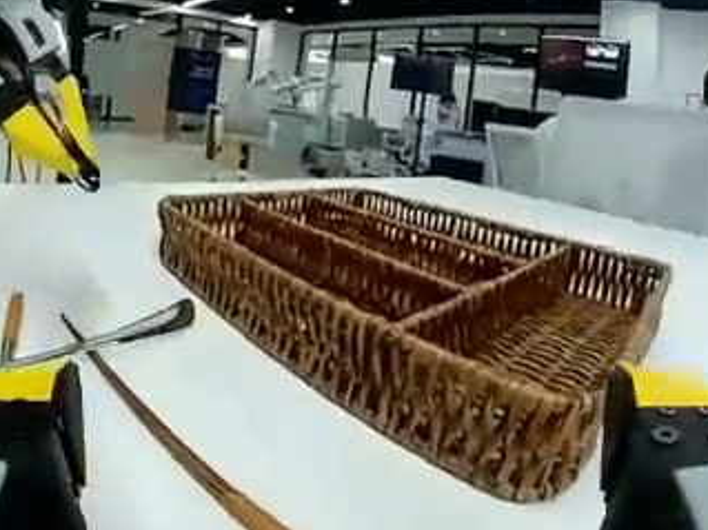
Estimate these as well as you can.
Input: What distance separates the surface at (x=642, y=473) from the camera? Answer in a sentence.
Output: The estimated depth of the surface at (x=642, y=473) from the camera is 7.0 centimetres.
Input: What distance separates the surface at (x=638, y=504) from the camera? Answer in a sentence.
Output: The scene depth at the surface at (x=638, y=504) is 6.5 centimetres.
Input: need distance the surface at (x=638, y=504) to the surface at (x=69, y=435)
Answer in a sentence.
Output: Taking depth into account, the surface at (x=638, y=504) and the surface at (x=69, y=435) are 11.0 centimetres apart.
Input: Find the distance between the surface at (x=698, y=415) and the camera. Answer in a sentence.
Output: The camera is separated from the surface at (x=698, y=415) by 7.9 centimetres.
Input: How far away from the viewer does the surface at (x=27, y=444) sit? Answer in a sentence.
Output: The surface at (x=27, y=444) is at a depth of 6.9 centimetres.
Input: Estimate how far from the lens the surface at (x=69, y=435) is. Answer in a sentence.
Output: The image puts the surface at (x=69, y=435) at a depth of 8.3 centimetres.
